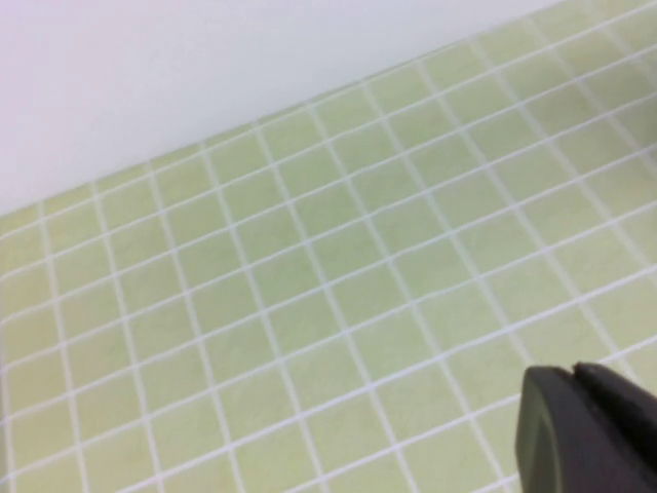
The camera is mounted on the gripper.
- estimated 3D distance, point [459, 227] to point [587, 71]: 18.3 cm
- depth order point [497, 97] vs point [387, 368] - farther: Point [497, 97]
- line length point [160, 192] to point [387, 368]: 26.0 cm
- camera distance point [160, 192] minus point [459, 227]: 7.9 cm
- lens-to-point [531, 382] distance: 11.0 cm
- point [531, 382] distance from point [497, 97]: 45.7 cm
